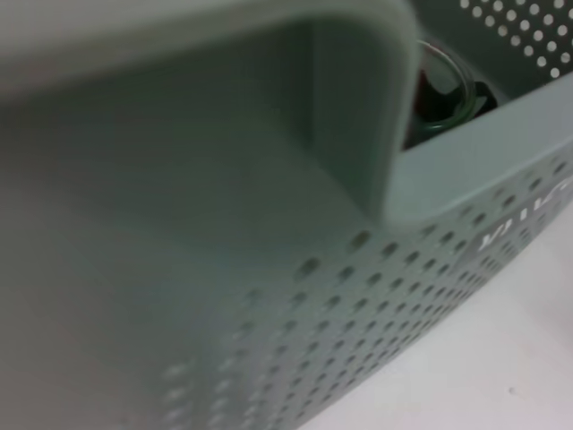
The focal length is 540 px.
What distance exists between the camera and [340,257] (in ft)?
0.29

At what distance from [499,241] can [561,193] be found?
0.103ft

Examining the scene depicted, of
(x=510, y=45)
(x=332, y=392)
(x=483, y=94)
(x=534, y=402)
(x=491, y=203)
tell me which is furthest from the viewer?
(x=510, y=45)

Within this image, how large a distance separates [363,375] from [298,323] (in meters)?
0.09

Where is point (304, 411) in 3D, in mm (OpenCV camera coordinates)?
(8, 61, 173)

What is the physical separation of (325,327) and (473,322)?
0.496 ft

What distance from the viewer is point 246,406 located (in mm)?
126

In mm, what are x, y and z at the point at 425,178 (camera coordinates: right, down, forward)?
(19, -5, 73)

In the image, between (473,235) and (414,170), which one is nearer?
(414,170)

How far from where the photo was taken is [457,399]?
8.70 inches

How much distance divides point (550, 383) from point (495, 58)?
0.632 ft

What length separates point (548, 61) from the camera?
0.30 metres

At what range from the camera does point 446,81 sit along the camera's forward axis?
0.908 feet

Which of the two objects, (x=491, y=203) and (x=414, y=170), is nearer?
(x=414, y=170)

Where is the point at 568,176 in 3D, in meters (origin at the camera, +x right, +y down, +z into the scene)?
(0.080, -0.012, 0.153)

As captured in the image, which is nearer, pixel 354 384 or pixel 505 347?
pixel 354 384

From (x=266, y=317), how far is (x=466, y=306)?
179mm

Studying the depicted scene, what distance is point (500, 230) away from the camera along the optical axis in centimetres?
14.5

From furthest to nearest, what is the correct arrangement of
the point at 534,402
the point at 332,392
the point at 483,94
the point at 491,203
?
the point at 483,94 → the point at 534,402 → the point at 332,392 → the point at 491,203

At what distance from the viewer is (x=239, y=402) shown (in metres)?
0.12

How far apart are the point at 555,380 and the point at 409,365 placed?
6.4cm

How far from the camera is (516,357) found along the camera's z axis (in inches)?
9.31

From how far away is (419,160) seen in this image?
0.244ft
